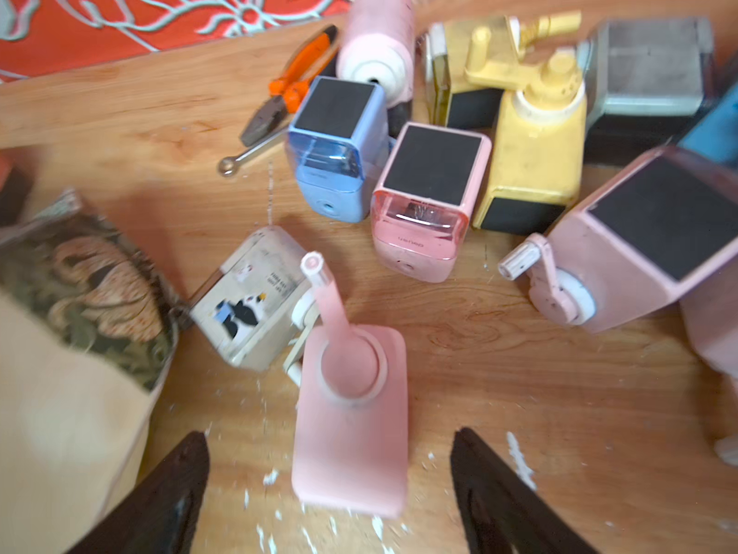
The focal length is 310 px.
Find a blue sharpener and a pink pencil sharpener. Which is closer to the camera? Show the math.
Blue sharpener: pixel (336, 143), depth: about 20.1 cm
Pink pencil sharpener: pixel (431, 177), depth: about 17.3 cm
Comparison: 17.3 < 20.1
Closer: pink pencil sharpener
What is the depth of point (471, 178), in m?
0.168
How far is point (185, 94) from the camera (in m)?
0.398
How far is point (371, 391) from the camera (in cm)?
14.7
